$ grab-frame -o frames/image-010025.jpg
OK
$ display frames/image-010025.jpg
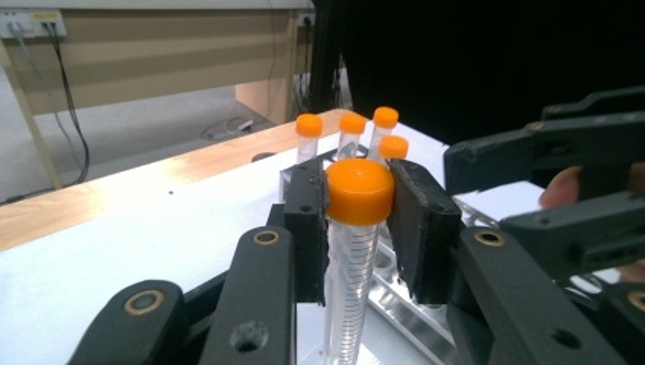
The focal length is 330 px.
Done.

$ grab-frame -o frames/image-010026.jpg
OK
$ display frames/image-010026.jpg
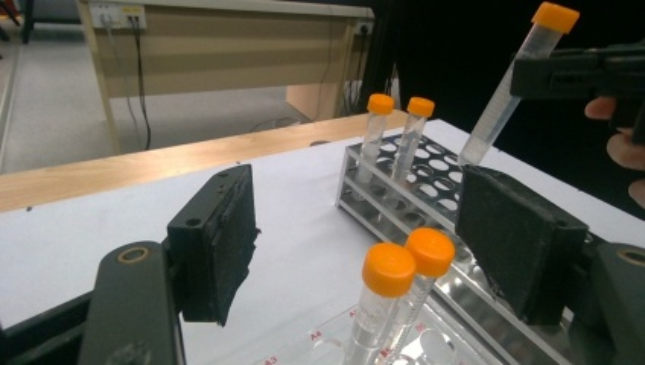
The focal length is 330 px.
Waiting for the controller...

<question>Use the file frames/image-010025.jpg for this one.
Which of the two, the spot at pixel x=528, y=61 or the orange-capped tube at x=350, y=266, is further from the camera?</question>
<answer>spot at pixel x=528, y=61</answer>
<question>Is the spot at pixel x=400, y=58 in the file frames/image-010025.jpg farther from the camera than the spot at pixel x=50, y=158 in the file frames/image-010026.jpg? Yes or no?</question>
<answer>no</answer>
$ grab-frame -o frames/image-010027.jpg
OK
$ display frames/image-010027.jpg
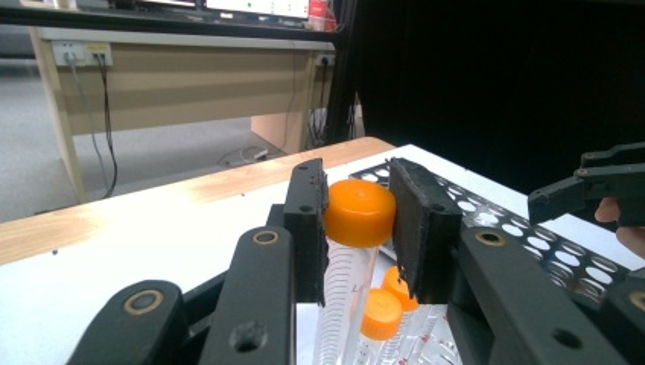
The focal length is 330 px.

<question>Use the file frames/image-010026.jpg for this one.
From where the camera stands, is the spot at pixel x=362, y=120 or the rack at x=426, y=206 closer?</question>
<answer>rack at x=426, y=206</answer>
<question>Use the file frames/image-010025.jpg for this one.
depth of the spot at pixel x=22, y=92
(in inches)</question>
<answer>44.9</answer>
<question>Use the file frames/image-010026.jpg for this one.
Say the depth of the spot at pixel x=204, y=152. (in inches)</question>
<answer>17.7</answer>
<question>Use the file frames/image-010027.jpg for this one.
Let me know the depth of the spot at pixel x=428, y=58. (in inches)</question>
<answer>50.2</answer>
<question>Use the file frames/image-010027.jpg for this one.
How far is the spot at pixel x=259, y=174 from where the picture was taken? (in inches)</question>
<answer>21.0</answer>
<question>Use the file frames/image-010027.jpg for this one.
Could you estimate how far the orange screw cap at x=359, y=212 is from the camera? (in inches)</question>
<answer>3.7</answer>
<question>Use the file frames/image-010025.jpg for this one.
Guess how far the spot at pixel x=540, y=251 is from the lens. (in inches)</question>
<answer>3.7</answer>
